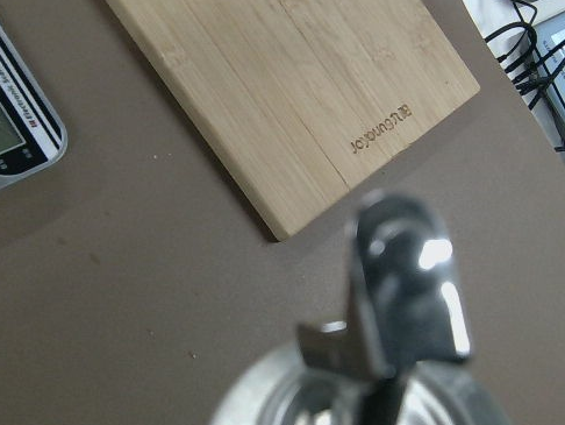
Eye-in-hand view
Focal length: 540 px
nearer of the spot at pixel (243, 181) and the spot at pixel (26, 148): spot at pixel (26, 148)
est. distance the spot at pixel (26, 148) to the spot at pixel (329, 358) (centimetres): 21.4
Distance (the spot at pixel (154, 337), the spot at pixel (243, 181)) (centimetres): 11.7
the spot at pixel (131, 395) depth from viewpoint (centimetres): 31.4
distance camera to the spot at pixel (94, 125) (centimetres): 34.6
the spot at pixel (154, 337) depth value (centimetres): 32.7
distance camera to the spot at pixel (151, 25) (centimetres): 36.2
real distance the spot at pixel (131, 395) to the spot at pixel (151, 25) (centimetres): 23.7
